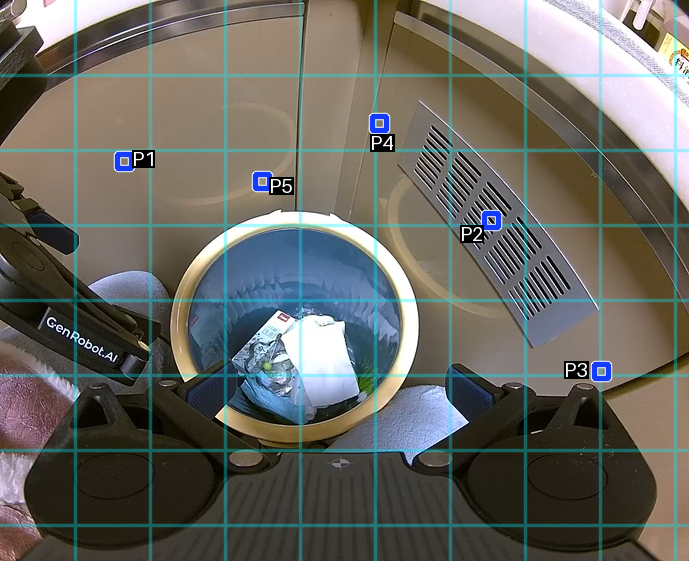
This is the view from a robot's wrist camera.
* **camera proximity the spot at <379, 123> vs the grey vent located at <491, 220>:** The grey vent located at <491, 220>.
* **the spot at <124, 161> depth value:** 21.7 centimetres.
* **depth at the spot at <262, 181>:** 33.5 centimetres.
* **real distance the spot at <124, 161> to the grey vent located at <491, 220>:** 31.5 centimetres.
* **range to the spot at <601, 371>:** 17.5 centimetres.
